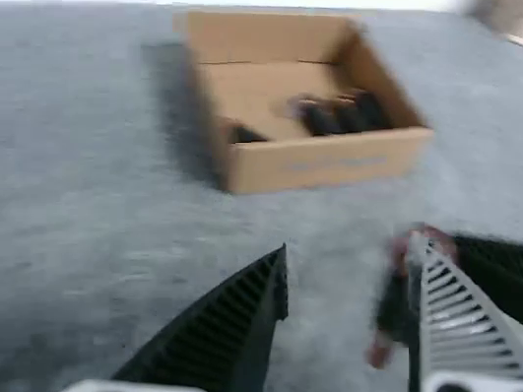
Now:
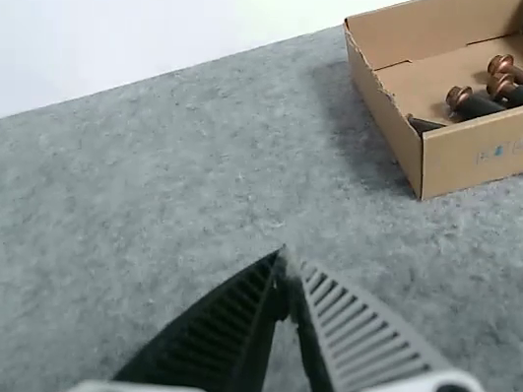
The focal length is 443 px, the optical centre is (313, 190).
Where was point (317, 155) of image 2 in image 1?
[142, 134]
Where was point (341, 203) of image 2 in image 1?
[156, 187]
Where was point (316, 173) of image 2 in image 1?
[137, 153]
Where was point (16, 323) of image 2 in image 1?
out of view
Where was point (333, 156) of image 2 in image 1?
[158, 138]
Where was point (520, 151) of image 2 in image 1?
[313, 170]
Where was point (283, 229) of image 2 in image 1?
[92, 204]
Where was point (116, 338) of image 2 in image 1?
out of view
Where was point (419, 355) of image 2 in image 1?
on the gripper
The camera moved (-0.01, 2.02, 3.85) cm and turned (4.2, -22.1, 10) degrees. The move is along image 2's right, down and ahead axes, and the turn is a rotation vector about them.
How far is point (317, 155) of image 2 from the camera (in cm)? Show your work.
Match in image 1: (142, 134)
Lens distortion: small
Without the rotation = (142, 134) rotated by (-4.2, 22.1, -10) degrees = (317, 184)
Disparity in y = 184 - 155 = 29 px
Pixels from centre = 184 - 190 = -6 px
Depth = (focal length * move down - pixels from centre * move ahead) / disparity = (443 * 2.02 - (-6) * 3.85) / 29 = (894.86 - (-23.1)) / 29 = 917.96 / 29 = 31.7 cm
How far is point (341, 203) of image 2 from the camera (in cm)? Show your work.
Match in image 1: (156, 187)
Lens distortion: small
Without the rotation = (156, 187) rotated by (-4.2, 22.1, -10) degrees = (337, 230)
Disparity in y = 230 - 203 = 27 px
Pixels from centre = 230 - 190 = 40 px
Depth = (focal length * move down - pixels from centre * move ahead) / disparity = (443 * 2.02 - 40 * 3.85) / 27 = (894.86 - 154) / 27 = 740.86 / 27 = 27.4 cm
